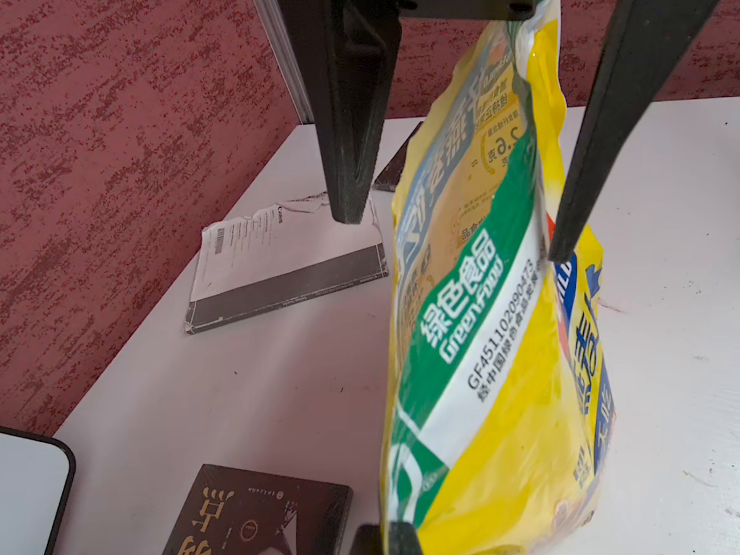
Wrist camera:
- I want to know how far the spot at (x=56, y=512) is from the camera. Report lengths in m.
- 0.348 m.
- I want to know how far the spot at (x=669, y=464) is from the camera. Report lengths in m.
- 0.292 m.
- I want to know how far the spot at (x=272, y=12) is from the camera. Report lengths in m.
- 0.756 m.
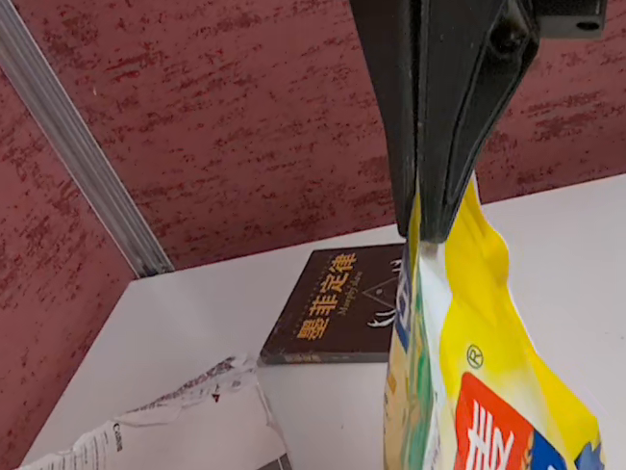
- I want to know how far the spot at (x=129, y=0) is from the camera. Report lengths in m.
- 0.735 m.
- I want to know how far the spot at (x=292, y=64) is from the camera. Report lengths in m.
- 0.729 m.
- I want to know how far the spot at (x=418, y=445) is from the camera. Report lengths in m.
- 0.173 m.
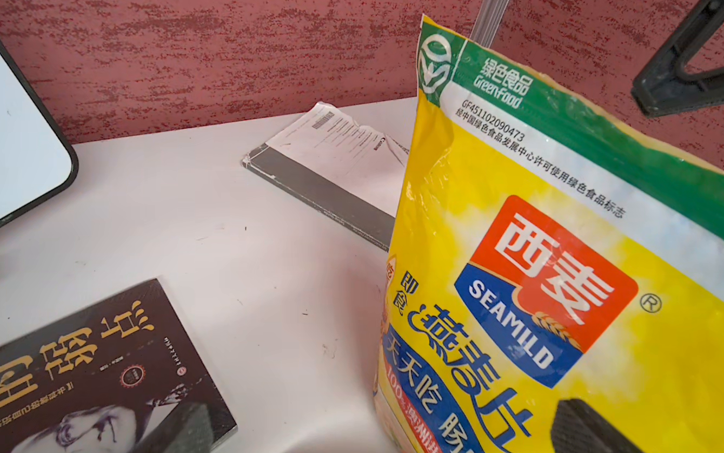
- I want to know how far the spot at (x=380, y=365) is from the camera. Report lengths in m.
- 0.263 m.
- I want to know how far the spot at (x=505, y=185) is from the camera. Report lengths in m.
- 0.150 m.
- I want to know how far the spot at (x=684, y=51) is from the camera. Report lengths in m.
- 0.123 m.
